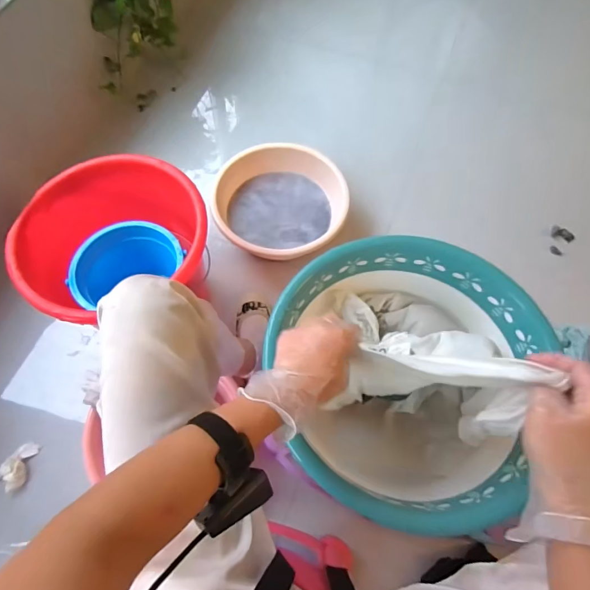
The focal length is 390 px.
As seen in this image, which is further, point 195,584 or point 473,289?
point 473,289

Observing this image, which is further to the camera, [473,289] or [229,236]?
[229,236]

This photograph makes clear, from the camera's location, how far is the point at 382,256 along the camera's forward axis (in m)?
0.60

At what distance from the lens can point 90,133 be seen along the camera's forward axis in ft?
4.21

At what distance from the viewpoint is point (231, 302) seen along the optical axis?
90.3 cm

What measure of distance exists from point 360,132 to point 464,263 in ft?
5.61

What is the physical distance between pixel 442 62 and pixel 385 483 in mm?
1904

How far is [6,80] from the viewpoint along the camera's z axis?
992mm

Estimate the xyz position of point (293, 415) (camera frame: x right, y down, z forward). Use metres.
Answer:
(-0.003, 0.112, 0.358)

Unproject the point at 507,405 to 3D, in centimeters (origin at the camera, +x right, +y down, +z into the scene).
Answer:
(20.0, 10.6, 38.6)

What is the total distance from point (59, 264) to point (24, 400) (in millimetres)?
318

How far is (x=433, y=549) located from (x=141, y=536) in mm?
686

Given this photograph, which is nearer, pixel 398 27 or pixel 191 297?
pixel 191 297

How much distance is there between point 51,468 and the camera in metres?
0.78

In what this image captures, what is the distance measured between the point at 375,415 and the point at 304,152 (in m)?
0.71

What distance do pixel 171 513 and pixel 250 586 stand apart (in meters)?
0.18

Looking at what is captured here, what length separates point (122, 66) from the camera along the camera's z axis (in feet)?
3.69

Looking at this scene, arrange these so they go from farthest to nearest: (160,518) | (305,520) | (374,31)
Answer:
(374,31) → (305,520) → (160,518)

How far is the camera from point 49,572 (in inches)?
7.43

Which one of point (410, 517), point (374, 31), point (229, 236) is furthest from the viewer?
point (374, 31)

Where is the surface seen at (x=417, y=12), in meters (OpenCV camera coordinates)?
(0.533, -1.247, 1.862)

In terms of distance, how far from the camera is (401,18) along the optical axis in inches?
74.48

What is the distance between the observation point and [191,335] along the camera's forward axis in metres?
0.47
